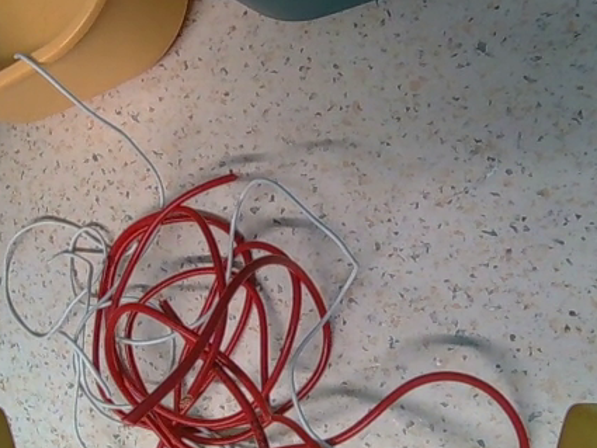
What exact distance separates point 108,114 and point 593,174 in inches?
8.57

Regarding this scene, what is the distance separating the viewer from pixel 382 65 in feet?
0.719

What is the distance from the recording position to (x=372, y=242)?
21.8 centimetres

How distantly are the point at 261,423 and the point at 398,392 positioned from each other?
2.75 inches

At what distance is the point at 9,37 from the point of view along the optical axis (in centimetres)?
30.2

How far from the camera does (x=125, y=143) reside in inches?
10.65

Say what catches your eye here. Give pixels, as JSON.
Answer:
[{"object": "pale cable", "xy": [96, 115]}]

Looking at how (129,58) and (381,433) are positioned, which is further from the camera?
(129,58)

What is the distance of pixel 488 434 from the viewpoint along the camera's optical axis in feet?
0.650

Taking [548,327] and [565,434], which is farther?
[548,327]

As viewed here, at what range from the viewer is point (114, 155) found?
0.273m

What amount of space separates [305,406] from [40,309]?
0.159m

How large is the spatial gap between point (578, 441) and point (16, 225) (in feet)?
0.968

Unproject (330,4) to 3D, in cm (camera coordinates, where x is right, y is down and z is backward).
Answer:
(1.2, -8.2, -20.8)

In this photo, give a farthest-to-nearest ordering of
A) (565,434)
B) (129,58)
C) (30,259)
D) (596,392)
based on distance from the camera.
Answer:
(30,259) > (129,58) > (596,392) > (565,434)

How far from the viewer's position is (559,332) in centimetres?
19.1

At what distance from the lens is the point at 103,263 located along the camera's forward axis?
0.273 m

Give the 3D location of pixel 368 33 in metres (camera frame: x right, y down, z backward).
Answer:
(0.028, -0.076, -0.222)
